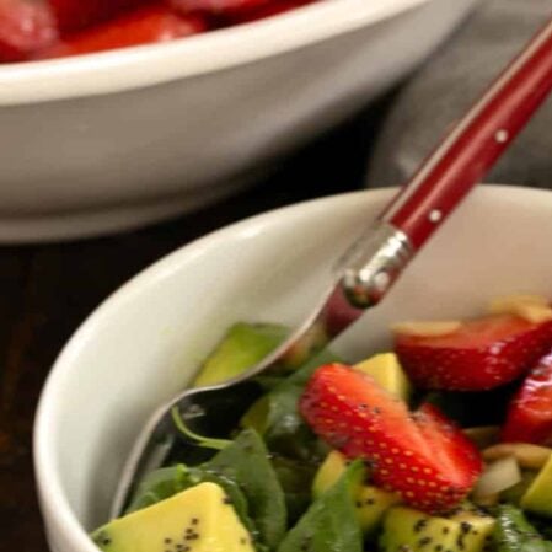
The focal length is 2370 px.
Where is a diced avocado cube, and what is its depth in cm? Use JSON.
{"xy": [186, 548], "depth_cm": 42.6}
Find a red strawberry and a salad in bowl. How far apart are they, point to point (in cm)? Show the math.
Red strawberry: pixel (391, 438), depth ≈ 45.7 cm
Salad in bowl: pixel (461, 486), depth ≈ 45.6 cm
Gap across the image ≈ 1.6 cm
Depth gap = 45.7 − 45.6 = 0.1 cm
Total distance = √(gap across the image² + depth gap²) = √(1.6² + 0.1²) = 1.6 cm
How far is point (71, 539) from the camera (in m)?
0.421
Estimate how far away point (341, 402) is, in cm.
46.4
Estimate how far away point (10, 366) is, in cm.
55.7
